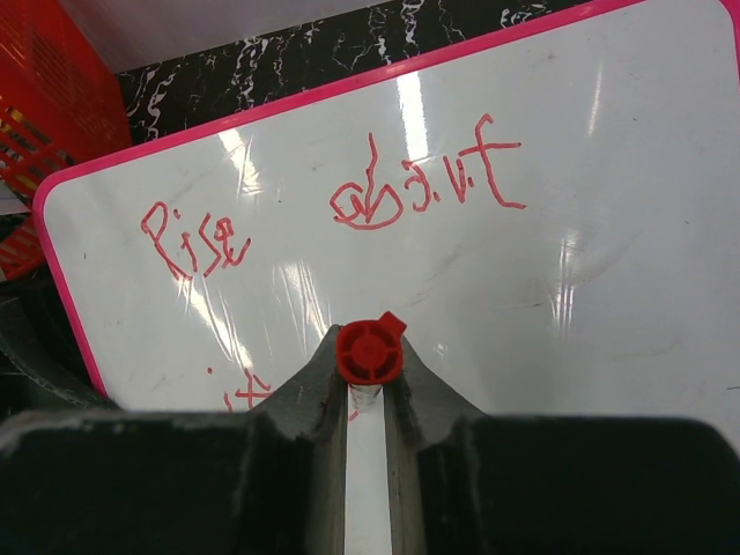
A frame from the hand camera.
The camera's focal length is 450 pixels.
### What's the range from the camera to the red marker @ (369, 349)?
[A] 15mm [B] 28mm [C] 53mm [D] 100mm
D

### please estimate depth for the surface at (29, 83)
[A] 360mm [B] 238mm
A

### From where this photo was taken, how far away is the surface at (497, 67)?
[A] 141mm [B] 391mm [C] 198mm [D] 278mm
C

